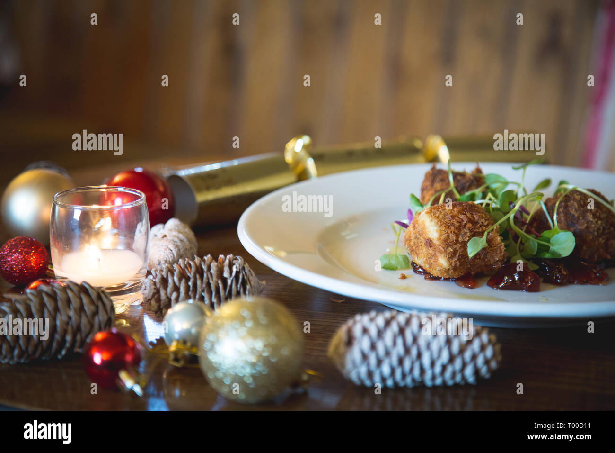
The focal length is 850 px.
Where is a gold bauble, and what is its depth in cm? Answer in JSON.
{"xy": [250, 349], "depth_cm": 38.3}
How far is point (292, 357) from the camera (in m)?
0.389
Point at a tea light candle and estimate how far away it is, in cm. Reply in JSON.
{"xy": [100, 266], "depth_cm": 47.3}
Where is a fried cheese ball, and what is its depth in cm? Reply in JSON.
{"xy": [452, 240], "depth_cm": 48.8}
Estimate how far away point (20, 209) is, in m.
0.578
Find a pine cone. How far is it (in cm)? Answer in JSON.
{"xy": [411, 352], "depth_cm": 39.8}
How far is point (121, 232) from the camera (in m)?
0.478
